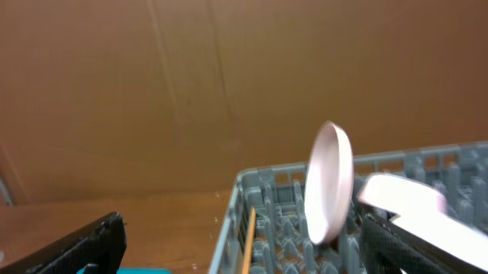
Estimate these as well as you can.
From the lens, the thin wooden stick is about 39.9 centimeters away.
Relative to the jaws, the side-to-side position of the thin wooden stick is 0.9 centimeters right.
